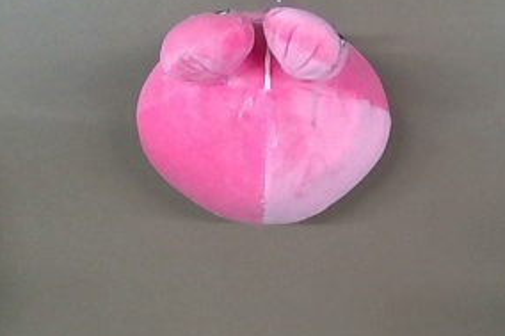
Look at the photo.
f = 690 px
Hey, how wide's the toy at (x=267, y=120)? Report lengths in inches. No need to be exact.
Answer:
7 in
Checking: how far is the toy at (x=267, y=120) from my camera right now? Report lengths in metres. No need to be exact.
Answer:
0.45 m
